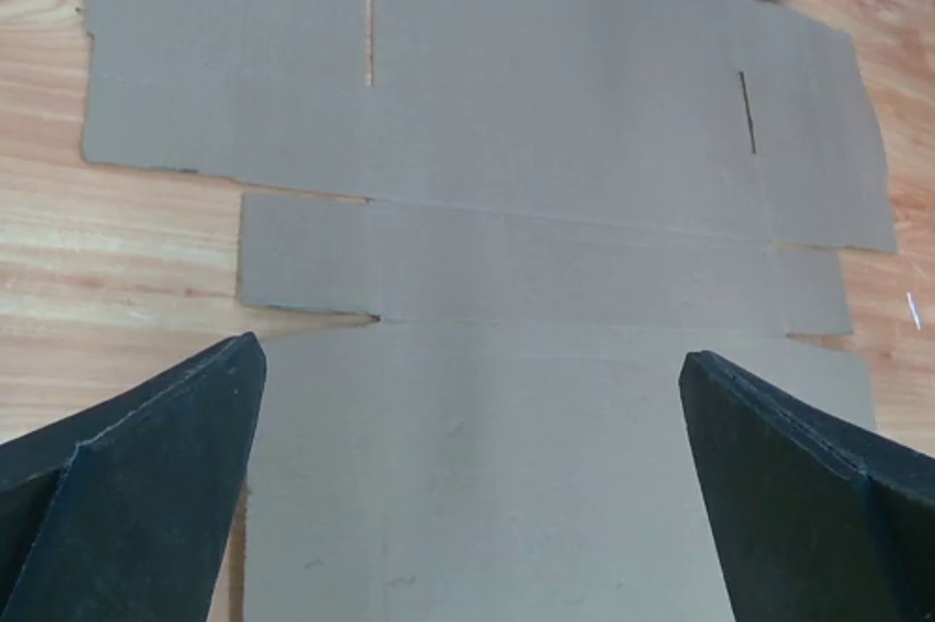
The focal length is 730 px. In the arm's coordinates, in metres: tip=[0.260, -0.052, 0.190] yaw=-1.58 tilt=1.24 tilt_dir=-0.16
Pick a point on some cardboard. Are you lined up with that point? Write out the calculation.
Cardboard: pixel (400, 263)
Spot straight below the gripper: (297, 437)
Error right in the picture ≈ 0.039 m
Error up in the picture ≈ 0.083 m
Picture right, in the arm's axes = (cos(yaw), sin(yaw)) = (cos(-1.58), sin(-1.58)) = (-0.009, -1.000)
Picture up, in the arm's axes = (-sin(yaw), cos(yaw)) = (1.000, -0.009)
Move = error right × picture right + error up × picture up = 0.039 × (-0.009, -1.000) + 0.083 × (1.000, -0.009) = (0.083, -0.040) m
New position = tip + move = (0.260, -0.052) + (0.083, -0.040) = (0.343, -0.092) m
Distance to move = √(0.083² + (-0.040)²) = 0.092 m
Lined up (within 0.02 m)? 0.092 ≥ 0.02, so no
